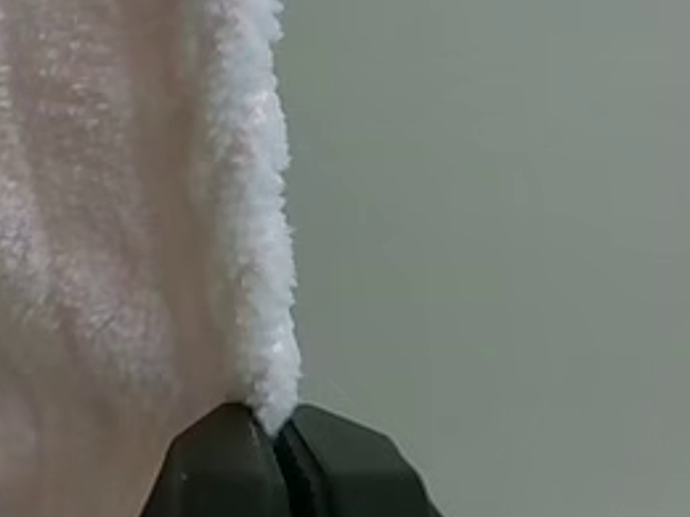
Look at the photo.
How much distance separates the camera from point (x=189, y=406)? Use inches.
3.6 inches.
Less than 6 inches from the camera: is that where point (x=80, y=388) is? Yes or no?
Yes.
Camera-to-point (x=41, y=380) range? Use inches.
4.0 inches.
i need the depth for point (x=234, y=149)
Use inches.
3.2 inches.
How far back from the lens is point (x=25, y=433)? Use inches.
4.2 inches.
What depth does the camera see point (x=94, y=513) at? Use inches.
4.1 inches.
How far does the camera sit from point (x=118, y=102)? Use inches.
3.4 inches.
